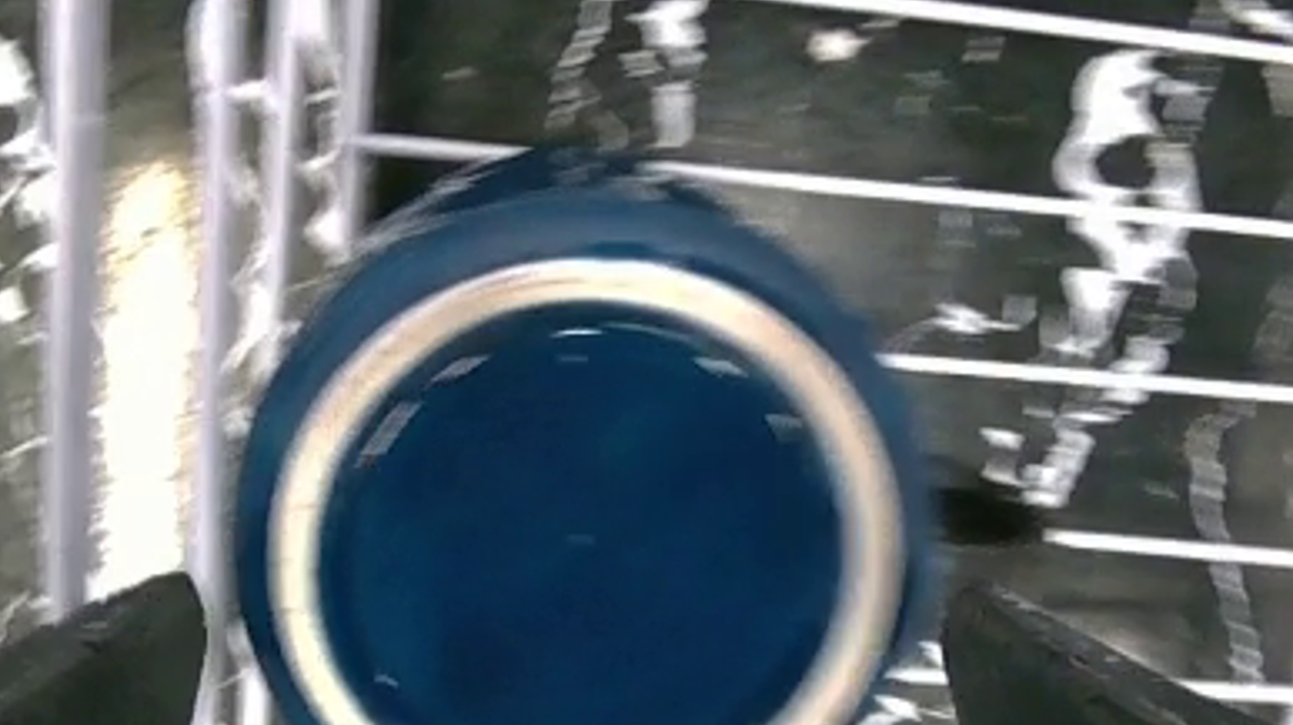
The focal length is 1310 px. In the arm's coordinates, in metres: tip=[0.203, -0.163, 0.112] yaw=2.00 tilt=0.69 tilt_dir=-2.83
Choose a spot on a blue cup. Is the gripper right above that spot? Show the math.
Blue cup: at (583, 572)
Going straight down, the gripper lands at: (576, 622)
Error right in the image ≈ 0.001 m
Error up in the image ≈ 0.006 m
Image right, in the arm's axes = (cos(yaw), sin(yaw)) = (cos(2.00), sin(2.00)) = (-0.416, 0.909)
Image up, in the arm's axes = (-sin(yaw), cos(yaw)) = (-0.909, -0.416)
Move = error right · image right + error up · image up = 0.001 · (-0.416, 0.909) + 0.006 · (-0.909, -0.416) = (-0.006, -0.002) m
Target = tip + move = (0.203, -0.163) + (-0.006, -0.002) = (0.197, -0.165) m
Length of the move = √((-0.006)² + (-0.002)²) = 0.006 m
Lined up (within 0.02 m)? 0.006 < 0.02, so yes
